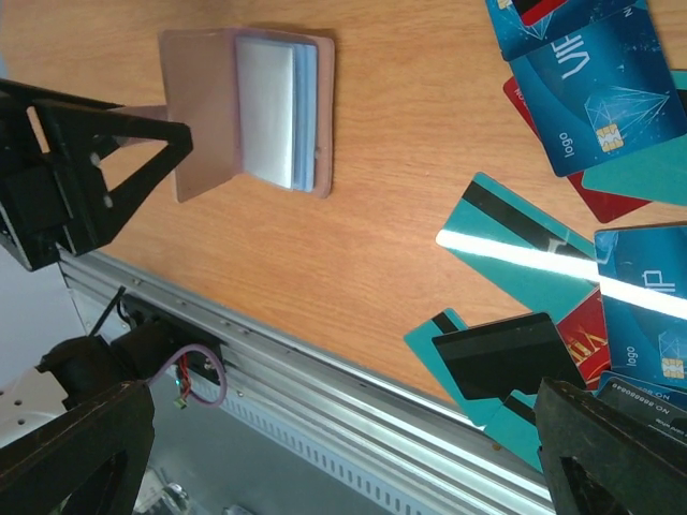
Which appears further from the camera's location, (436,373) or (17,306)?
(17,306)

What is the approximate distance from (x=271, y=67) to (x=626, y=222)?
0.213 metres

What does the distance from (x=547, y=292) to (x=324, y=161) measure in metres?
0.162

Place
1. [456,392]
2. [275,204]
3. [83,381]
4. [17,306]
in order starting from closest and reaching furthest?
[456,392]
[275,204]
[83,381]
[17,306]

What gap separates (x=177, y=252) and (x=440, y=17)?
1.185 ft

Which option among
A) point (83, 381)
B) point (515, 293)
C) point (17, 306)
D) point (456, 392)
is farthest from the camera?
point (17, 306)

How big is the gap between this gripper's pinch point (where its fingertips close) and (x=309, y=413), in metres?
0.361

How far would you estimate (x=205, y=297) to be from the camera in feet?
1.536

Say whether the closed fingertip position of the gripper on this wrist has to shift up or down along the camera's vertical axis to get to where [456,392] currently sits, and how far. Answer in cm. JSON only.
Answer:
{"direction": "down", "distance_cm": 6.6}

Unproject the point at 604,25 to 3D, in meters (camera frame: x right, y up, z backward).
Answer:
(0.110, 0.096, -0.174)

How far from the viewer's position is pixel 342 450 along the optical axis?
0.416 metres

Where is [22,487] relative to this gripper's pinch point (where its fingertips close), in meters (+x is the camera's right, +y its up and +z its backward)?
(-0.045, 0.002, 0.038)

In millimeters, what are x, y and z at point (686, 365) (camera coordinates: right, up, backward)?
(171, -55, -207)

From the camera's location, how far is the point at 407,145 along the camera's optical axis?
0.252 meters

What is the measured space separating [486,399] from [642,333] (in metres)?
0.113

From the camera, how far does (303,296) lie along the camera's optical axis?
0.366 metres

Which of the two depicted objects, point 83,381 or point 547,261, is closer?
point 547,261

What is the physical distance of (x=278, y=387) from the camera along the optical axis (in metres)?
0.447

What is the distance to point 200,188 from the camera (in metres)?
0.287

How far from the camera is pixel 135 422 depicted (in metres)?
0.087

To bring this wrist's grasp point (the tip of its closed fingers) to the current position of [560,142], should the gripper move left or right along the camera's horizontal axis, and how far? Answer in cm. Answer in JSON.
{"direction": "right", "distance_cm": 10.6}

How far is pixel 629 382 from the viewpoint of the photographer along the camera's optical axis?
0.227 m

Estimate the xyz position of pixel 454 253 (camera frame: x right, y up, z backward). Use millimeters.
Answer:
(71, 0, -262)

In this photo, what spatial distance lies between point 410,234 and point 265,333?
21.6 cm

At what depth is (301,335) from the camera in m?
0.391

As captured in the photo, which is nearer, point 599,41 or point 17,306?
point 599,41

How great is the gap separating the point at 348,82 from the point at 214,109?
8.7 cm
